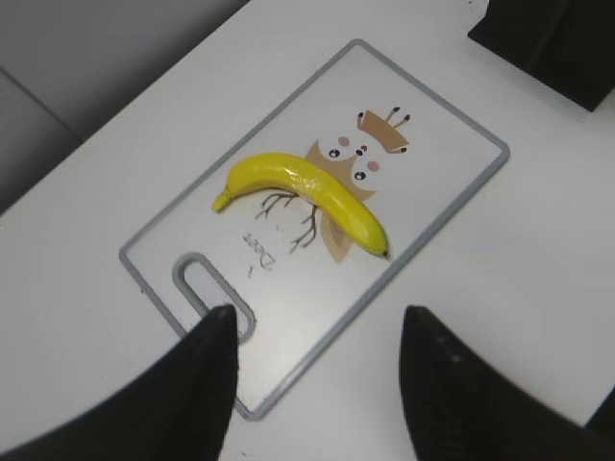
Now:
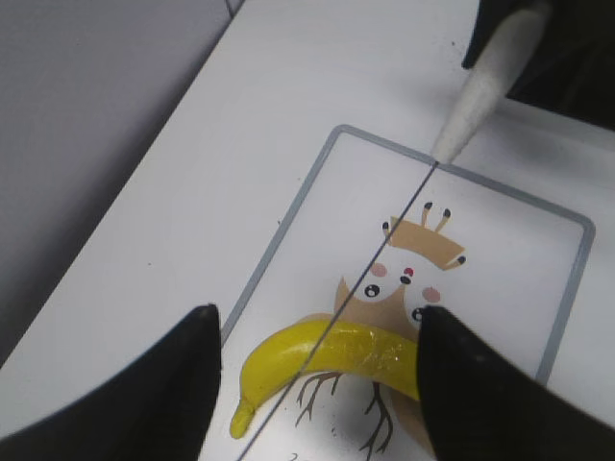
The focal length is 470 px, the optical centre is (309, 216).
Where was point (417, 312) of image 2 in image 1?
[359, 174]
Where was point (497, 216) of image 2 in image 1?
[440, 128]
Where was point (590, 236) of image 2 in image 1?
[504, 158]
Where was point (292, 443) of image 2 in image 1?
[249, 226]
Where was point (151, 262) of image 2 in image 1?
[201, 98]
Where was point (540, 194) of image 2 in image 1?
[479, 121]
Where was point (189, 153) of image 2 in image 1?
[249, 33]
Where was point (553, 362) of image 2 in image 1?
[436, 230]
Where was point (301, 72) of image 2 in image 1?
out of view
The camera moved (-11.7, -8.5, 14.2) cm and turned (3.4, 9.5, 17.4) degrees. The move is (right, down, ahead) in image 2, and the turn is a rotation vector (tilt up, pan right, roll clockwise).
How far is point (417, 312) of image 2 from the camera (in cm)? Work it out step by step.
In image 1: (359, 174)
Lens distortion: small
With the camera's turn undone = (359, 174) rotated by (-3.4, -9.5, -17.4) degrees = (271, 200)
Disparity in x = 271 - 417 = -146 px
Pixels from centre = 271 - 309 = -38 px
Depth = (focal length × move right - pixels from centre × move ahead) / disparity = (470 × (-11.7) - (-38) × 14.2) / (-146) = (-5499 - (-539.6)) / (-146) = -4959.4 / (-146) = 34.0 cm
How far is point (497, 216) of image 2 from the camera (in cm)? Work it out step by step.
In image 1: (440, 128)
Lens distortion: small
With the camera's turn undone = (440, 128) rotated by (-3.4, -9.5, -17.4) degrees = (333, 136)
Disparity in x = 333 - 497 = -164 px
Pixels from centre = 333 - 309 = 24 px
Depth = (focal length × move right - pixels from centre × move ahead) / disparity = (470 × (-11.7) - 24 × 14.2) / (-164) = (-5499 - 340.8) / (-164) = -5839.8 / (-164) = 35.6 cm
